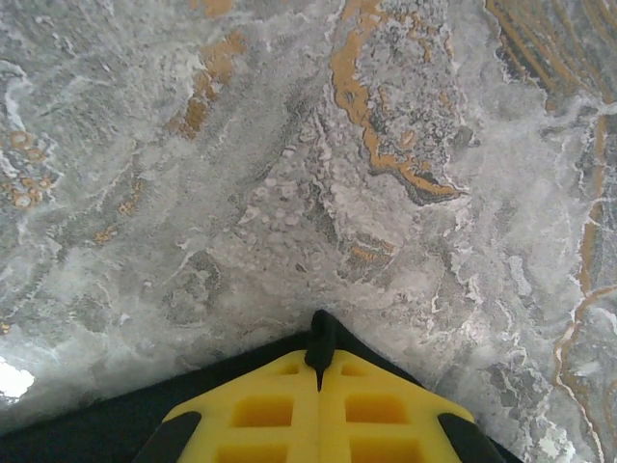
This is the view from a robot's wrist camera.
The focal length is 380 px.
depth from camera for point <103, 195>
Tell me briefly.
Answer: I'd estimate 3.0 in.
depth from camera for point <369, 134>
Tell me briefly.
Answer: I'd estimate 3.3 in.
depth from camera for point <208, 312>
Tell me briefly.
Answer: I'd estimate 3.4 in.
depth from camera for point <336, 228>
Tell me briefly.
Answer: I'd estimate 3.4 in.
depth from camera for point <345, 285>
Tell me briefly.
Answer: I'd estimate 3.6 in.
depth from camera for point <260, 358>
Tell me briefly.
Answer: I'd estimate 3.6 in.
